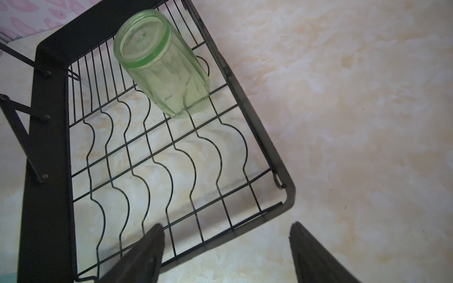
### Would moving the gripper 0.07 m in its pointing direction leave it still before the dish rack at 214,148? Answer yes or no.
yes

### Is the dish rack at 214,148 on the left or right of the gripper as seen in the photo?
left

